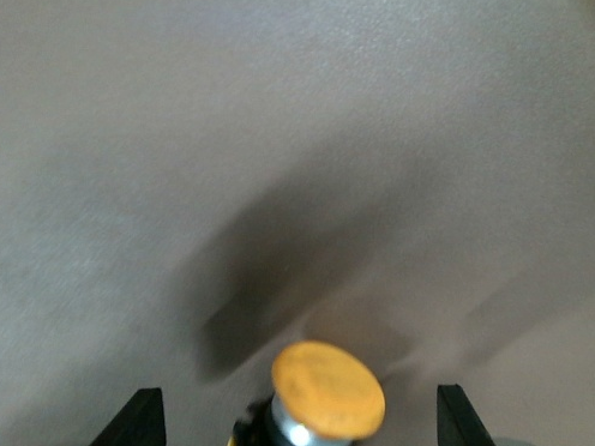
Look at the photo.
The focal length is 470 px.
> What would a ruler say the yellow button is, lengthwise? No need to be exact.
4 cm.
